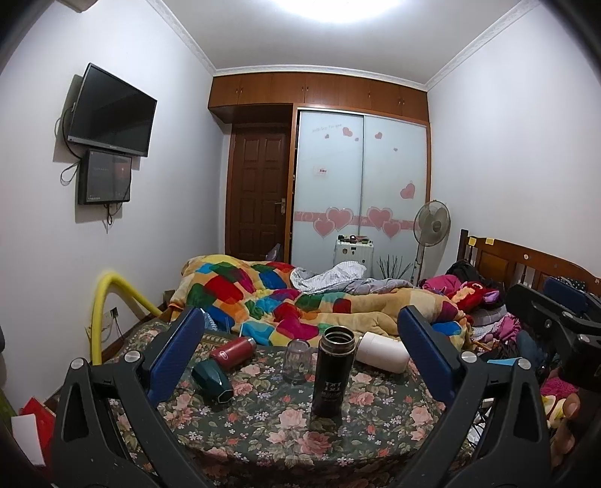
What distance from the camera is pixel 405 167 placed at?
2253mm

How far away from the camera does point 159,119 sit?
1388 millimetres

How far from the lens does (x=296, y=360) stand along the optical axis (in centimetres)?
47.2

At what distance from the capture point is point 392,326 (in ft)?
2.689

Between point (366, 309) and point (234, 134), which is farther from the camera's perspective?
point (234, 134)

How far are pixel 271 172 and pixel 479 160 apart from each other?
2.417m

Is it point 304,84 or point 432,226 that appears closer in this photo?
point 432,226

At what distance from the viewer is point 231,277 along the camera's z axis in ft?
3.447

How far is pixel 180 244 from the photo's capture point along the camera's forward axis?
6.697ft

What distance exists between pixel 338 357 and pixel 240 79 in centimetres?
285.0

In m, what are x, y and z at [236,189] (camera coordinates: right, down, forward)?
(-0.879, -0.704, 2.984)

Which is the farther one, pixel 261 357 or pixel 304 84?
pixel 304 84

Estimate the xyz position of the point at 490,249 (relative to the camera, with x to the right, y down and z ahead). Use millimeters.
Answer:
(1297, 52, 1189)

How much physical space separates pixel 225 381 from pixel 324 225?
6.902ft

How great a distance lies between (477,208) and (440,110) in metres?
1.231

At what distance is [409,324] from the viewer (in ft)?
0.318

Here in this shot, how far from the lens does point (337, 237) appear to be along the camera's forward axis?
2.414 meters

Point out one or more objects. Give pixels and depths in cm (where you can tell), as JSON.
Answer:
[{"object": "clear glass", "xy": [297, 357]}, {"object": "black cup", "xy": [333, 372], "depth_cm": 33.3}, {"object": "floral table", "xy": [263, 432], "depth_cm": 31.9}, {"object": "red bottle", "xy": [233, 347], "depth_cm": 50.7}, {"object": "white cup", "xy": [381, 352], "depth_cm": 48.5}, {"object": "patchwork quilt", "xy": [282, 300]}]
